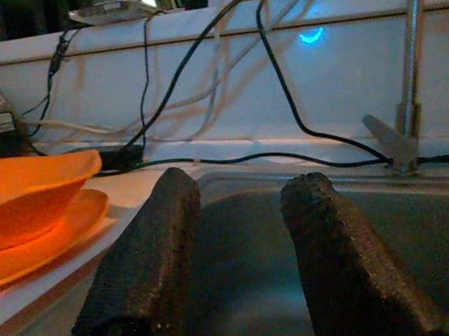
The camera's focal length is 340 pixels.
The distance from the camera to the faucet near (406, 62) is 382 millimeters.
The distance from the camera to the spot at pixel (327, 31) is 436 millimeters.
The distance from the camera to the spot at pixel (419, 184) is 387 millimeters.
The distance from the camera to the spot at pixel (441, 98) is 423 millimeters.
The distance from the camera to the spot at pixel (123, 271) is 61 millimeters.
